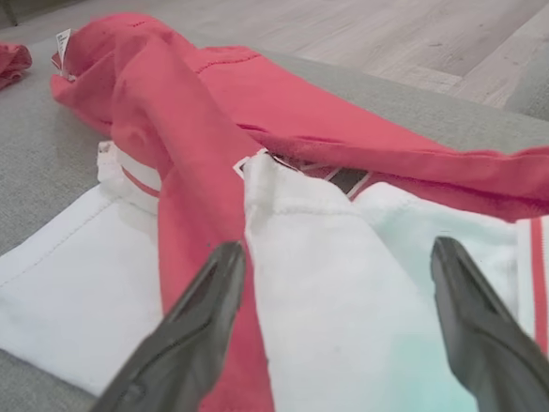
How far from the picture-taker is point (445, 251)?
9.5 centimetres

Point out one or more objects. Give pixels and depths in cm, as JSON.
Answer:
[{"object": "garment", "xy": [292, 114], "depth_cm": 24.5}]

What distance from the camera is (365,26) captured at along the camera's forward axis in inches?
54.20

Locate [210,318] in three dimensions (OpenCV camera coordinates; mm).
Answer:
(-12, 21, 86)

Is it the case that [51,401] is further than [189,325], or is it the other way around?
[51,401]

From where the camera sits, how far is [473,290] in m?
0.084

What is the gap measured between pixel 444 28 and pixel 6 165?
1323 millimetres

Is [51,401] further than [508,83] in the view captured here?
No

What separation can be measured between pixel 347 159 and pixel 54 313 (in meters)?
0.132

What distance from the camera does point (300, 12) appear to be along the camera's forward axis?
1.534 m

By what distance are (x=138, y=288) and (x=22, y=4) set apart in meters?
2.123

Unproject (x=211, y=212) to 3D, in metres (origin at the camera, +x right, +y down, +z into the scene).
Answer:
(-0.020, 0.002, 0.150)

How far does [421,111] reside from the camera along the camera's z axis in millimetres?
276

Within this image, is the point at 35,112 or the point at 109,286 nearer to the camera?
the point at 109,286

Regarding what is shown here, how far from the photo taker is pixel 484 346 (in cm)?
7.3

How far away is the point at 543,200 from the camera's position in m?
0.171

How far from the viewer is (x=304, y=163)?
0.713 ft

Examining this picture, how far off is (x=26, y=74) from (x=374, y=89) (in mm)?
279
